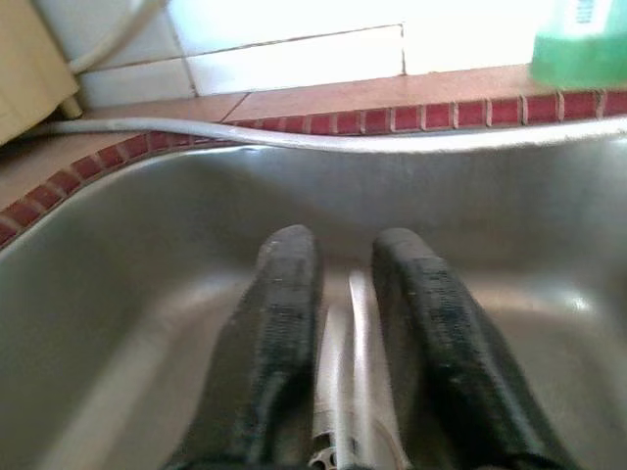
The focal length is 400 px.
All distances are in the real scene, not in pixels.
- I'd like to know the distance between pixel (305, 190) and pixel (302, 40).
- approx. 127 millimetres
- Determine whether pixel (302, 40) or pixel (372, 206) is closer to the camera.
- pixel (372, 206)
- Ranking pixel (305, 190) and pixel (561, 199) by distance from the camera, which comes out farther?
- pixel (305, 190)
